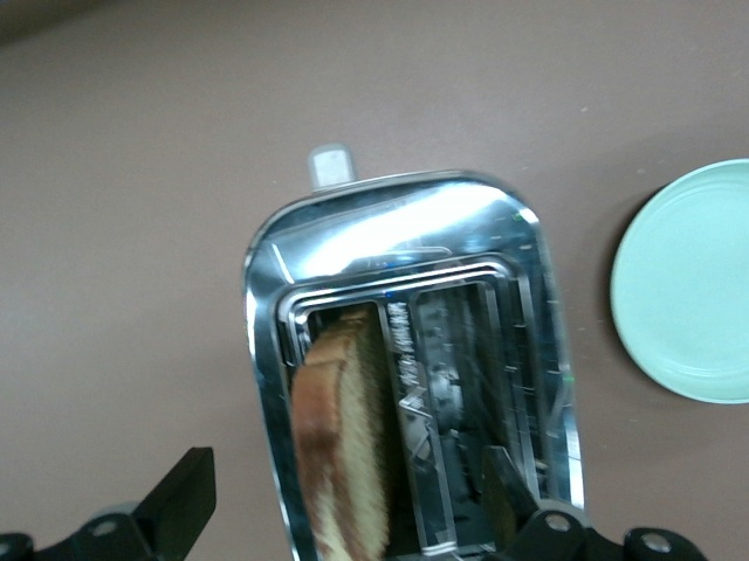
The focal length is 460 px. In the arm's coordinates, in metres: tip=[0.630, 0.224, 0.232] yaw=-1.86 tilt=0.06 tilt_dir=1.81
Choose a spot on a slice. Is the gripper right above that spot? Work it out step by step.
Slice: pixel (346, 443)
Spot straight below the gripper: (355, 430)
Gap right in the image ≈ -0.003 m
Gap up in the image ≈ -0.003 m
Image right, in the arm's axes = (cos(yaw), sin(yaw)) = (cos(-1.86), sin(-1.86)) = (-0.285, -0.958)
Image up, in the arm's axes = (-sin(yaw), cos(yaw)) = (0.958, -0.285)
Move = gap right * image right + gap up * image up = -0.003 * (-0.285, -0.958) + (-0.003) * (0.958, -0.285) = (-0.002, 0.004) m
New position = tip + move = (0.630, 0.224) + (-0.002, 0.004) = (0.628, 0.228) m
Length of the move = sqrt((-0.002)^2 + 0.004^2) = 0.004 m
Lined up (within 0.02 m)? 0.004 < 0.02, so yes
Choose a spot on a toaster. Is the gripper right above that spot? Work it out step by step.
Toaster: pixel (440, 250)
Spot straight below the gripper: (355, 430)
Gap right in the image ≈ 0.038 m
Gap up in the image ≈ 0.072 m
Image right, in the arm's axes = (cos(yaw), sin(yaw)) = (cos(-1.86), sin(-1.86)) = (-0.285, -0.958)
Image up, in the arm's axes = (-sin(yaw), cos(yaw)) = (0.958, -0.285)
Move = gap right * image right + gap up * image up = 0.038 * (-0.285, -0.958) + 0.072 * (0.958, -0.285) = (0.058, -0.057) m
New position = tip + move = (0.630, 0.224) + (0.058, -0.057) = (0.688, 0.167) m
Length of the move = sqrt(0.058^2 + (-0.057)^2) = 0.081 m
Lined up (within 0.02 m)? 0.081 >= 0.02, so no
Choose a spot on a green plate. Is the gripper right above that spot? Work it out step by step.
Green plate: pixel (680, 277)
Spot straight below the gripper: (355, 430)
Gap right in the image ≈ 0.256 m
Gap up in the image ≈ 0.037 m
Image right, in the arm's axes = (cos(yaw), sin(yaw)) = (cos(-1.86), sin(-1.86)) = (-0.285, -0.958)
Image up, in the arm's axes = (-sin(yaw), cos(yaw)) = (0.958, -0.285)
Move = gap right * image right + gap up * image up = 0.256 * (-0.285, -0.958) + 0.037 * (0.958, -0.285) = (-0.038, -0.256) m
New position = tip + move = (0.630, 0.224) + (-0.038, -0.256) = (0.592, -0.032) m
Length of the move = sqrt((-0.038)^2 + (-0.256)^2) = 0.259 m
Lined up (within 0.02 m)? 0.259 >= 0.02, so no
